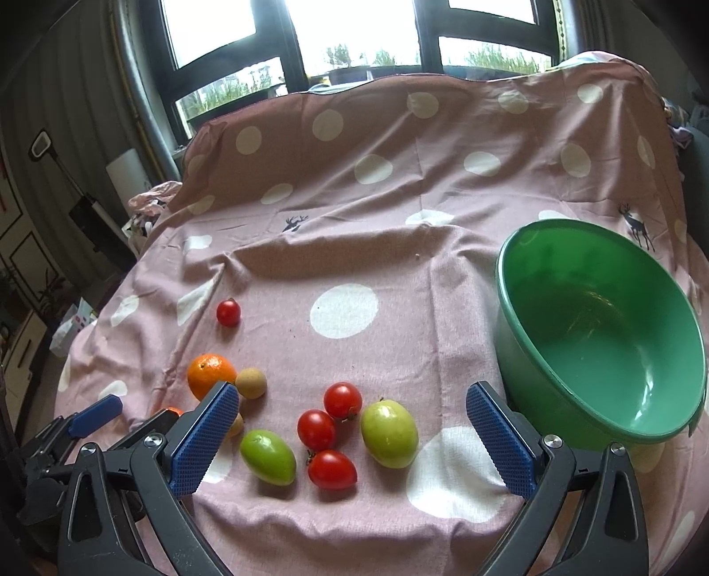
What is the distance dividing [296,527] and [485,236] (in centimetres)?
33.9

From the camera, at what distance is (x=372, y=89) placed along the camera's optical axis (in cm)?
44.0

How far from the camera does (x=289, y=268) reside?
1.046 feet

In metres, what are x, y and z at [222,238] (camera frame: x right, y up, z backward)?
(-0.228, 0.115, -0.426)

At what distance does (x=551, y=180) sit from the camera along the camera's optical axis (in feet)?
1.170

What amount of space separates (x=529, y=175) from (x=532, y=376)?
433 mm

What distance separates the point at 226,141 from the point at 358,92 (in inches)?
12.84

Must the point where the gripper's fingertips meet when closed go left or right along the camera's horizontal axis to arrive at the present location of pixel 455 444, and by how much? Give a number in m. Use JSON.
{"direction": "right", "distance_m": 0.062}

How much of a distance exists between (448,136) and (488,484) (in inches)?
20.95

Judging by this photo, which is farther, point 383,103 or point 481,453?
point 383,103

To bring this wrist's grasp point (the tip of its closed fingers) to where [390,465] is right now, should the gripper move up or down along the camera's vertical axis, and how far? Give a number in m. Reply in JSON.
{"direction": "down", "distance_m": 0.061}

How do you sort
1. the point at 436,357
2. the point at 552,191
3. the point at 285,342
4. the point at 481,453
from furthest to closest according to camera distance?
the point at 552,191 → the point at 285,342 → the point at 436,357 → the point at 481,453

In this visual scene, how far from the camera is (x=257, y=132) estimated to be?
1.646ft

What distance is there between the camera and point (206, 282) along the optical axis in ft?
1.010

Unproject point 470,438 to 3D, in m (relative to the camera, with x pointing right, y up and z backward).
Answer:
(0.071, -0.081, -0.141)

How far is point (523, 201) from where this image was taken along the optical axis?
0.351 m

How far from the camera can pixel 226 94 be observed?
35.67 inches

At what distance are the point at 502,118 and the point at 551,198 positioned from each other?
19.7 centimetres

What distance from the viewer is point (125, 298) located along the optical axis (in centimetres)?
36.1

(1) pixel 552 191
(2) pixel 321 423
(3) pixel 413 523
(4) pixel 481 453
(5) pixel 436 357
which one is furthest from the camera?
(1) pixel 552 191

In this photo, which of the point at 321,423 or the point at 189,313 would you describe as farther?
the point at 189,313

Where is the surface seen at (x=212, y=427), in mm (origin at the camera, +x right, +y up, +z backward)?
(-53, -46, -85)

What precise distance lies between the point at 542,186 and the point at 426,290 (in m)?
0.342

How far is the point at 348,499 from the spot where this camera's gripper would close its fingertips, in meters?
0.089

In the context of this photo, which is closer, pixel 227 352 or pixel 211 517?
pixel 211 517

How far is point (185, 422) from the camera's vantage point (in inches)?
3.02

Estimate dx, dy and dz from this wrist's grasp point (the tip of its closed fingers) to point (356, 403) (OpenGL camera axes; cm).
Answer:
(0.1, -3.2, -5.2)
